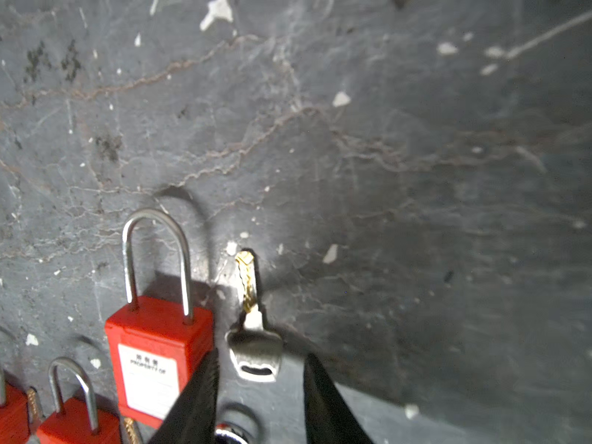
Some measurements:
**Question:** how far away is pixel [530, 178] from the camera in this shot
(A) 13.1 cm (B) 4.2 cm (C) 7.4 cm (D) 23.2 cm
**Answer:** (C) 7.4 cm

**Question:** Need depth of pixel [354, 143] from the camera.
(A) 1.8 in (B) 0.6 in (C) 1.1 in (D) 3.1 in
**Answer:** (D) 3.1 in

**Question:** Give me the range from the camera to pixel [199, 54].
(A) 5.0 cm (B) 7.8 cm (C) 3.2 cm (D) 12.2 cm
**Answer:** (B) 7.8 cm

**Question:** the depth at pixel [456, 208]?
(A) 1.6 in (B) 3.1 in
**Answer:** (B) 3.1 in

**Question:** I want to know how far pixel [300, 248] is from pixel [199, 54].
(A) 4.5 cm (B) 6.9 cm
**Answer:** (B) 6.9 cm

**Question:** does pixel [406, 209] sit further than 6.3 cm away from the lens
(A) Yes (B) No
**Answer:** (A) Yes

